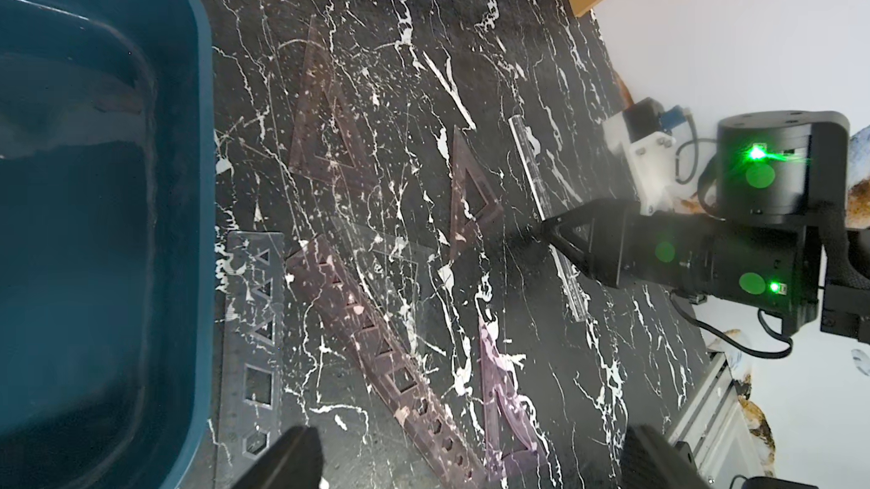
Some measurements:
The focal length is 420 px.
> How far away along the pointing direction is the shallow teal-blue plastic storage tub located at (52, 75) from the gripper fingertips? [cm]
roughly 15.0 centimetres
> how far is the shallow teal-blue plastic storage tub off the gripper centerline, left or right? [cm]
left: 20.7 centimetres
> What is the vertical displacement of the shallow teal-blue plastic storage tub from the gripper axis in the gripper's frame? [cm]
up: 5.1 centimetres
